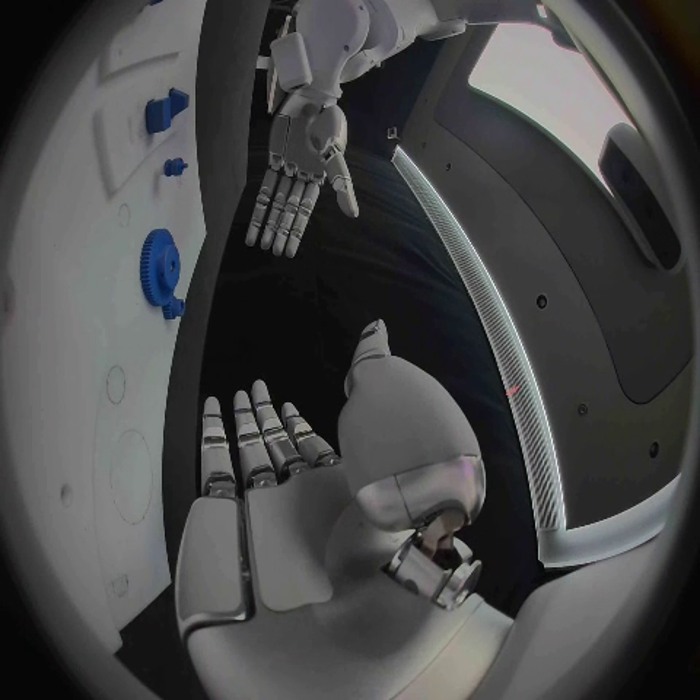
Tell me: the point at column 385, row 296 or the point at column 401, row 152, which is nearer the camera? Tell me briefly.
The point at column 385, row 296 is closest.
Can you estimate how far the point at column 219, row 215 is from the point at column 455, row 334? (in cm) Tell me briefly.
That's roughly 124.0 centimeters.
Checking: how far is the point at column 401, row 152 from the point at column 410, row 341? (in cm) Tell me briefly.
Close to 265.6 centimeters.
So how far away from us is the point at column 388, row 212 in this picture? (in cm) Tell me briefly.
Depth: 153.5 centimeters.
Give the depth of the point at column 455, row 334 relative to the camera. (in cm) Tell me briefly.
The depth is 110.4 centimeters.
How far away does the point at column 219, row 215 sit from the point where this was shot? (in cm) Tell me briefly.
33.7 centimeters, roughly.
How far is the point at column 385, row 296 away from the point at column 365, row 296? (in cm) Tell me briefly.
approx 13.3 centimeters
